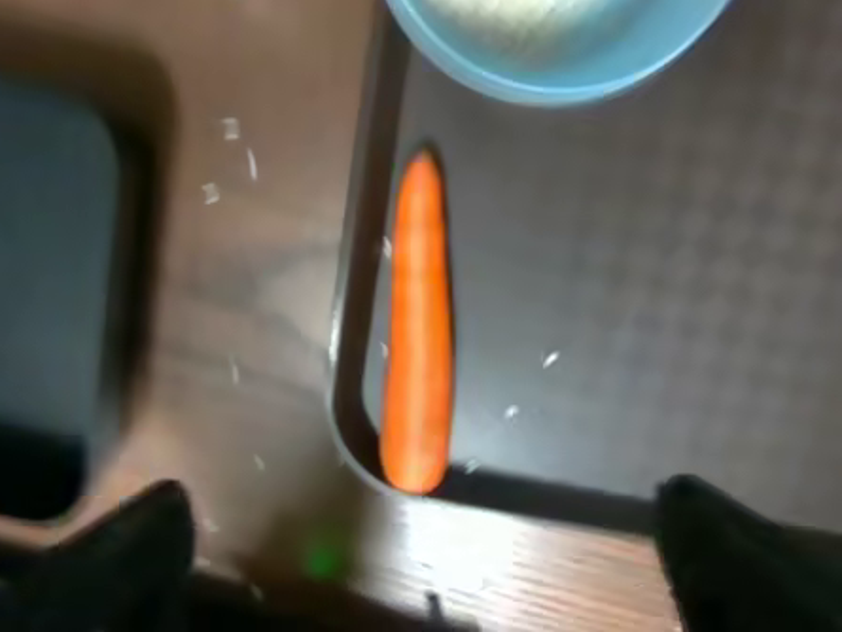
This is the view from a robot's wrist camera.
Question: Give the coordinates of the carrot relative to where the fingertips meet when the gripper is closed, in mm, camera axes x forward, y left, z up.
Answer: (165, 4, -26)

